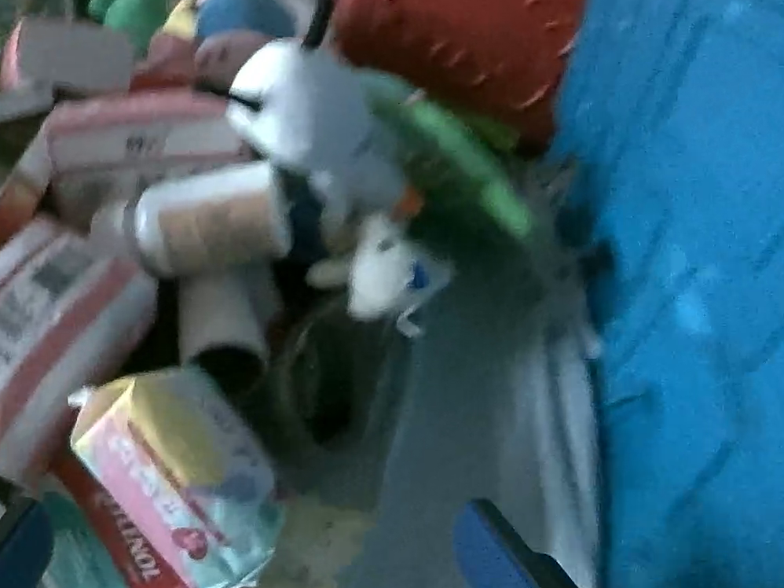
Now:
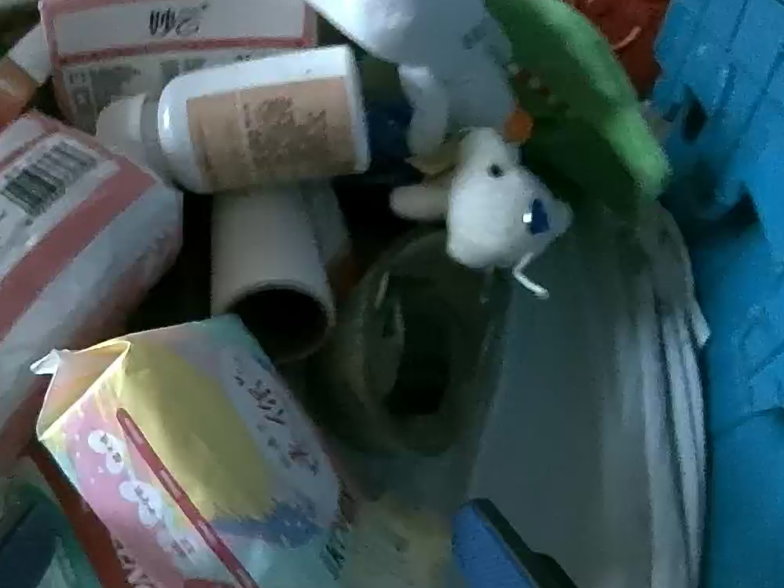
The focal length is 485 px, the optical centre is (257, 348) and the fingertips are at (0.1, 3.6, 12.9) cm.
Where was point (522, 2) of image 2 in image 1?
[405, 111]
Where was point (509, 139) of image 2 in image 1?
[398, 218]
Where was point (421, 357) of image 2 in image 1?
[335, 384]
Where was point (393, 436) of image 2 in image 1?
[316, 445]
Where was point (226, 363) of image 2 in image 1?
[196, 398]
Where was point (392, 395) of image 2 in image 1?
[314, 416]
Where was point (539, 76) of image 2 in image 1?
[430, 160]
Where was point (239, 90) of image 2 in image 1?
[193, 203]
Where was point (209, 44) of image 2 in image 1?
[170, 159]
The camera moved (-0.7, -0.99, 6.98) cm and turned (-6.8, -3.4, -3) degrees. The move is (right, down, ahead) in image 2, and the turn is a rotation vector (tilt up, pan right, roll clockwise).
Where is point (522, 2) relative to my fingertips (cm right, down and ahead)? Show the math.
In image 1: (405, 111)
Lens distortion: too large to triangulate
Depth ≈ 13.0 cm
Right of the camera ≈ 10.2 cm
Down from the camera ≈ -13.4 cm
Offset = (right, down, depth) - fingertips = (10.2, -13.4, 13.0) - (0.1, 3.6, 12.9) = (10.1, -17.0, 0.1) cm
Between the fingers? no
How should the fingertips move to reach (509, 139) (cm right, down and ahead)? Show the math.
In image 1: (398, 218)
Lens distortion: too large to triangulate
Depth ≈ 17.3 cm
Right of the camera ≈ 10.8 cm
Down from the camera ≈ -9.0 cm
Offset = (right, down, depth) - fingertips = (10.8, -9.0, 17.3) - (0.1, 3.6, 12.9) = (10.7, -12.6, 4.4) cm
Between the fingers? no
